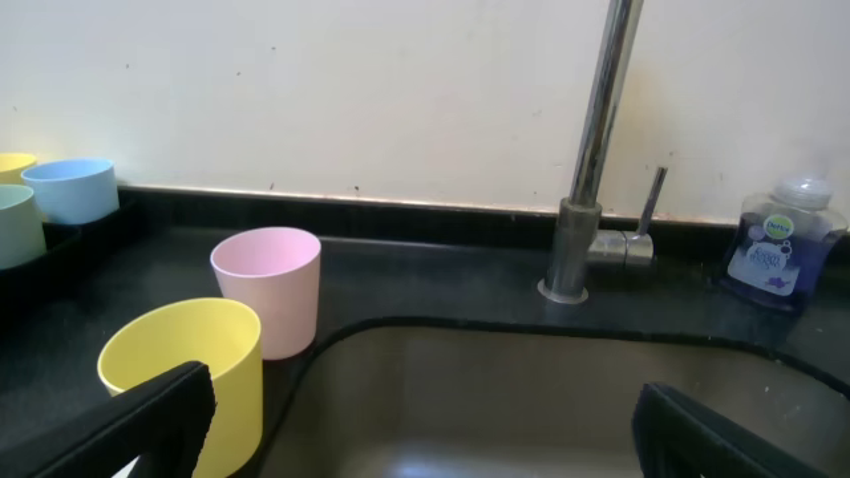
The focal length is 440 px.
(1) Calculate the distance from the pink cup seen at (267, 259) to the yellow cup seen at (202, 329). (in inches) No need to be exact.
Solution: 3 in
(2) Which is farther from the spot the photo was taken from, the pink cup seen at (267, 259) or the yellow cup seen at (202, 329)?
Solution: the pink cup
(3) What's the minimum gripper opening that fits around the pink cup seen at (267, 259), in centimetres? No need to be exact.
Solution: 7 cm
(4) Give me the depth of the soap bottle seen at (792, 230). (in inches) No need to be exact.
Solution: 15 in
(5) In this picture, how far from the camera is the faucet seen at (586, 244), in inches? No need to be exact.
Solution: 16 in
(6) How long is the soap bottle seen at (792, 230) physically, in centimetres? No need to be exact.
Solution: 12 cm
